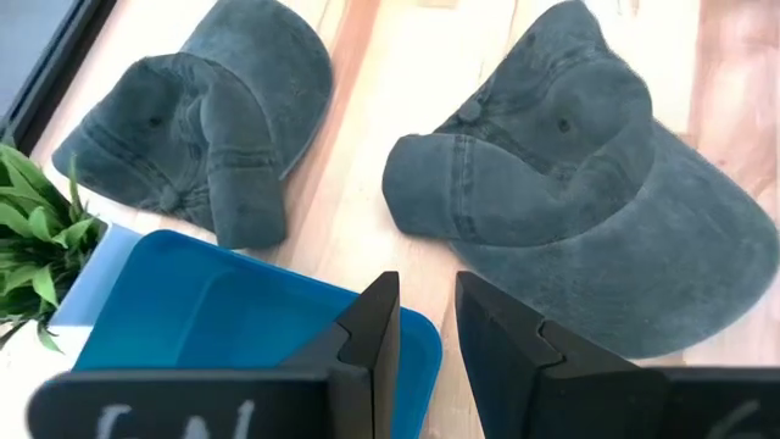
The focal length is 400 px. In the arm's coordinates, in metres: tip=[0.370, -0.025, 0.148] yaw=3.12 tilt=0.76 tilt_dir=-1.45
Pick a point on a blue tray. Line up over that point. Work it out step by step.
Blue tray: pixel (207, 310)
Going straight down, the gripper lands at: (440, 338)
Gap right in the image ≈ -0.165 m
Gap up in the image ≈ 0.026 m
Image right, in the arm's axes = (cos(yaw), sin(yaw)) = (cos(3.12), sin(3.12)) = (-1.000, 0.022)
Image up, in the arm's axes = (-sin(yaw), cos(yaw)) = (-0.022, -1.000)
Move = gap right × image right + gap up × image up = -0.165 × (-1.000, 0.022) + 0.026 × (-0.022, -1.000) = (0.164, -0.030) m
Target = tip + move = (0.370, -0.025) + (0.164, -0.030) = (0.534, -0.055) m
Distance to move = √(0.164² + (-0.030)²) = 0.167 m
Lined up before the move (within 0.02 m)? 0.167 ≥ 0.02, so no
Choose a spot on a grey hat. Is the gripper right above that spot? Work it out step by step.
Grey hat: pixel (580, 207)
Going straight down, the gripper lands at: (440, 338)
Gap right in the image ≈ 0.081 m
Gap up in the image ≈ 0.068 m
Image right, in the arm's axes = (cos(yaw), sin(yaw)) = (cos(3.12), sin(3.12)) = (-1.000, 0.022)
Image up, in the arm's axes = (-sin(yaw), cos(yaw)) = (-0.022, -1.000)
Move = gap right × image right + gap up × image up = 0.081 × (-1.000, 0.022) + 0.068 × (-0.022, -1.000) = (-0.082, -0.066) m
Target = tip + move = (0.370, -0.025) + (-0.082, -0.066) = (0.288, -0.091) m
Distance to move = √((-0.082)² + (-0.066)²) = 0.105 m
Lined up (within 0.02 m)? 0.105 ≥ 0.02, so no
